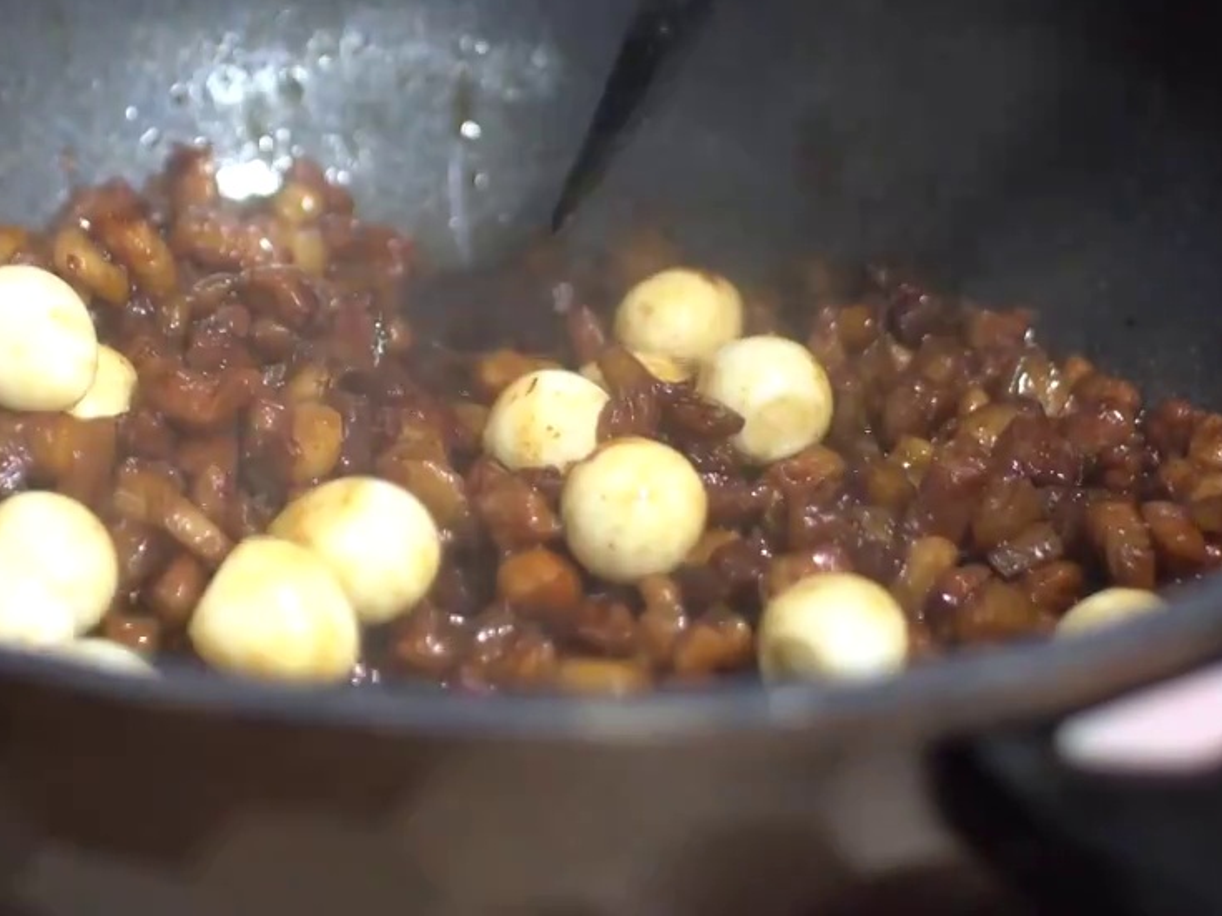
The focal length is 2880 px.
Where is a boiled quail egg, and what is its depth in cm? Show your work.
Pixel: (368, 542)
Edge pixels: (303, 492), (429, 589)
Span in the image = √((429 - 303)² + (589 - 492)²) = 159 px
True span ≈ 2.4 cm
Distance = focal length × true span / span in the image = 2880 × 2.4 / 159 = 43.5 cm
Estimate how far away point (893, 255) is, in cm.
51.6
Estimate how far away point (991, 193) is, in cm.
50.3
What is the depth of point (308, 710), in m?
0.314
